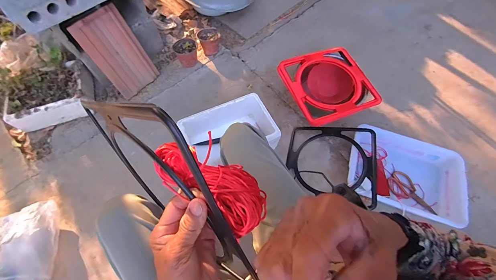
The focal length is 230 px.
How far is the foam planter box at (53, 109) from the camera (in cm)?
101.6
